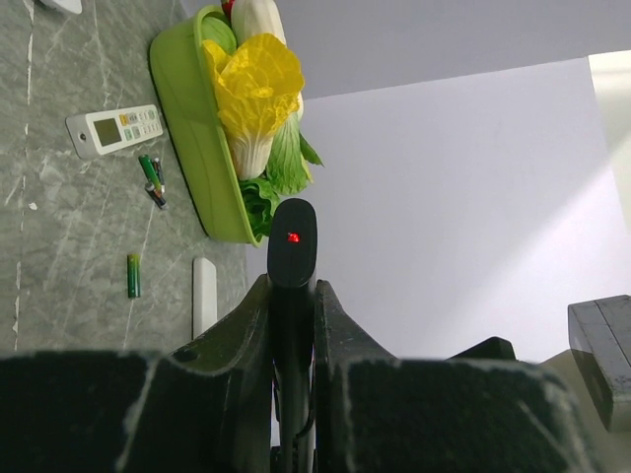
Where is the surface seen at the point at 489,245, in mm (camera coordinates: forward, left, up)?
(858, -391, -15)

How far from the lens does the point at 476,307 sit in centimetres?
83.3

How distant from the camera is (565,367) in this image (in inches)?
7.11

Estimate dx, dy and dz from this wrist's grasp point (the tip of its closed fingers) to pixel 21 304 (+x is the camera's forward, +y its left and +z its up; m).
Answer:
(0.100, 0.185, -0.025)

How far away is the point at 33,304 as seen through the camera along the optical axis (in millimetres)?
259

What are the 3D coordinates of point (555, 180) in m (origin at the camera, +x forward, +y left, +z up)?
(0.878, -0.555, 0.134)

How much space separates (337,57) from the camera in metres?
0.839

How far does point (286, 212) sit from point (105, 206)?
0.299 m

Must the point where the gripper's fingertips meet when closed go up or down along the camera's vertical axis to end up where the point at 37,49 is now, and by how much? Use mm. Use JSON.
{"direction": "up", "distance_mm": 165}

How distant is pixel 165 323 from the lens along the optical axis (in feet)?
1.447

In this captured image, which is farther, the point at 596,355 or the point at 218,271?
the point at 218,271

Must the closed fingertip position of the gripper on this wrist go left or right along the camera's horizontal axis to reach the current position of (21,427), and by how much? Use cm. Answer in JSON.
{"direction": "left", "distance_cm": 1.7}

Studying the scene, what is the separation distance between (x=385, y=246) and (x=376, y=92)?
15.40 inches

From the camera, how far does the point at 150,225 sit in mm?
440

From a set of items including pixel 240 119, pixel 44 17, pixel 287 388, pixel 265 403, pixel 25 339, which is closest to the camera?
pixel 265 403

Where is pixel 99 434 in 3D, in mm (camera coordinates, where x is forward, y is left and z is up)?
(30, 17, -16)

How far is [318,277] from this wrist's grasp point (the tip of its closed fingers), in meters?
0.723

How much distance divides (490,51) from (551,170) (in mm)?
307

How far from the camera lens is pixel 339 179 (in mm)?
914

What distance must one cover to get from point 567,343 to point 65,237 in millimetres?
916

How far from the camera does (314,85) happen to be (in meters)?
0.922

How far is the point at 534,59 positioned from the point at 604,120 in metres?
0.224

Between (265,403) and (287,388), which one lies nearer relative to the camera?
(265,403)

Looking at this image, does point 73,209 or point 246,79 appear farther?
point 246,79

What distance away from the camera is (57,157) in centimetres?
30.3

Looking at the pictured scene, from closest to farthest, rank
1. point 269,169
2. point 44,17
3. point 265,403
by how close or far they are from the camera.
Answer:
point 265,403 → point 44,17 → point 269,169

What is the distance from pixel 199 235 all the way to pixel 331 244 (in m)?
0.364
